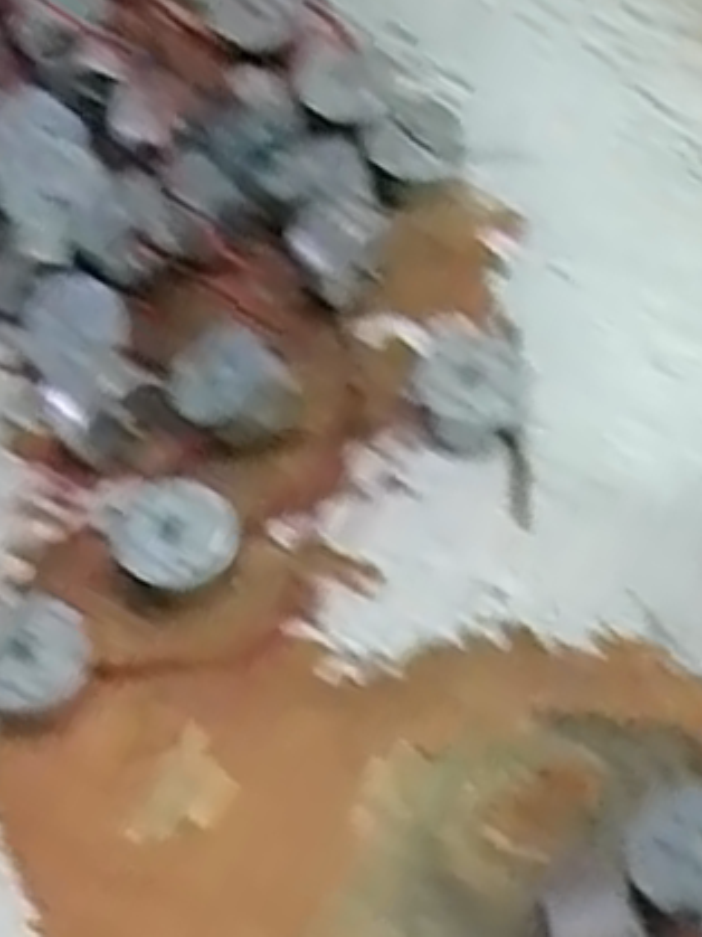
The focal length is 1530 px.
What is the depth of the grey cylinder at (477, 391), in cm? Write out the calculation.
Endpoints: (470, 327), (470, 454)
Real size ≈ 2.8 cm
Apparent size = 454 - 327 = 127 px
Distance from the camera = focal length × real size / apparent size = 1530 × 2.8 / 127 = 33.7 cm
